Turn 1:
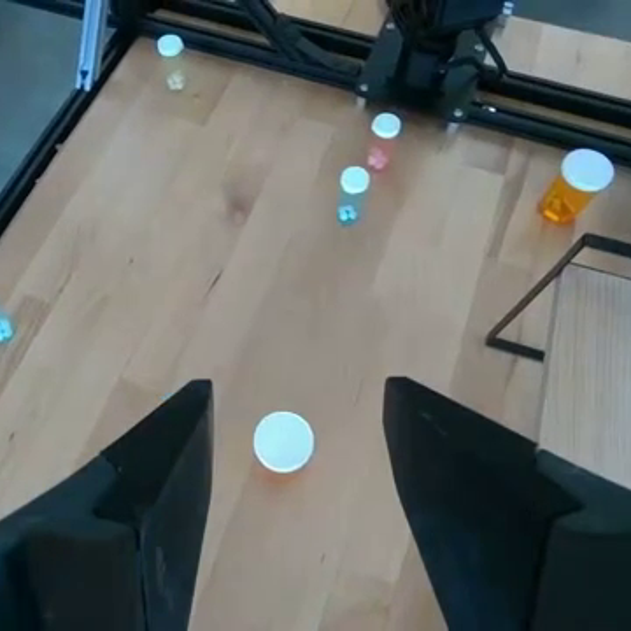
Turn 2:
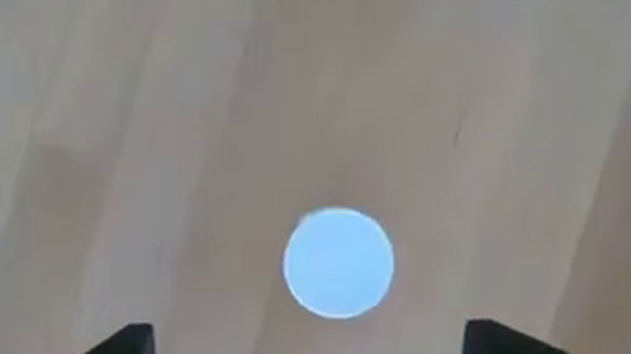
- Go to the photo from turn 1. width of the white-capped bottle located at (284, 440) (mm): 46
